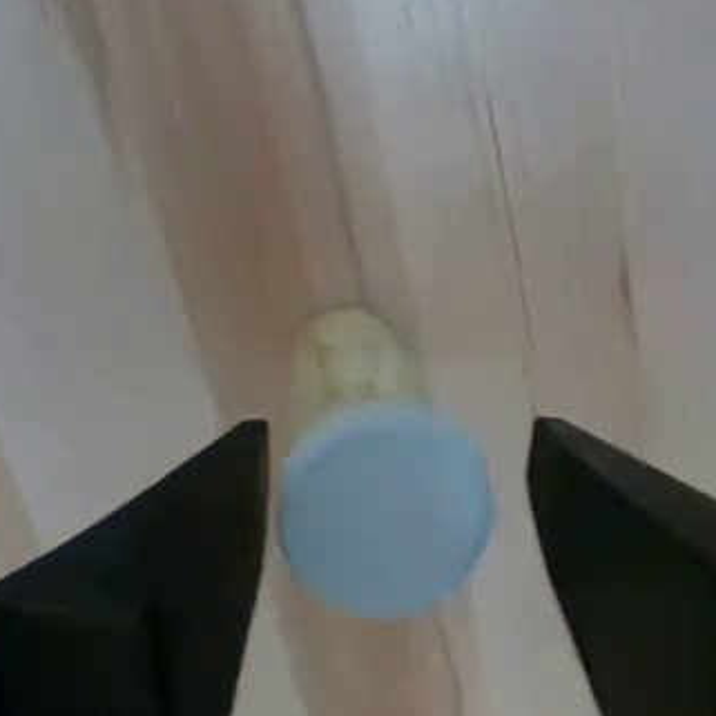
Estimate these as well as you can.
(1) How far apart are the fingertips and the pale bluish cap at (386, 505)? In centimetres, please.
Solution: 2.3 cm
